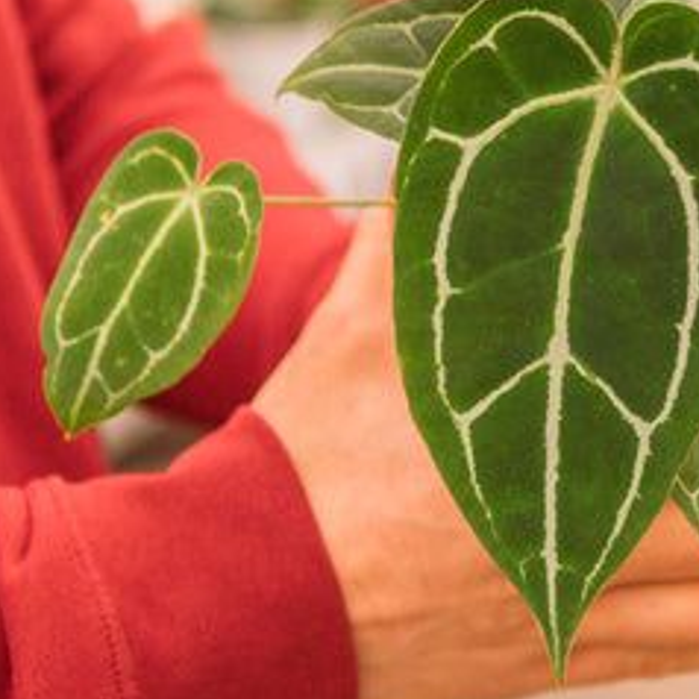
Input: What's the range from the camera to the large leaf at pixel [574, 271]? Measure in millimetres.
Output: 738 millimeters
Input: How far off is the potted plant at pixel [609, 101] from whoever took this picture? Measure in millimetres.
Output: 746 millimeters
